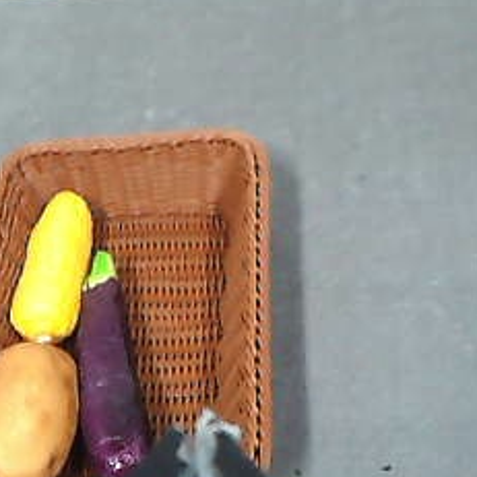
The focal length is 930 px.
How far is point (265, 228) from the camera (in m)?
0.60
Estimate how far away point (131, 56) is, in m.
0.82
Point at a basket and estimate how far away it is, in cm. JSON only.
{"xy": [221, 219], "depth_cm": 67.2}
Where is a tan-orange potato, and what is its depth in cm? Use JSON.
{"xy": [25, 416], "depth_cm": 50.7}
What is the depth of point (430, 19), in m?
0.81
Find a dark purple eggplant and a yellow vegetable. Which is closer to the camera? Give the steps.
Dark purple eggplant: pixel (106, 378), depth ≈ 54.8 cm
Yellow vegetable: pixel (52, 265), depth ≈ 60.3 cm
Depths: 54.8 < 60.3
Closer: dark purple eggplant
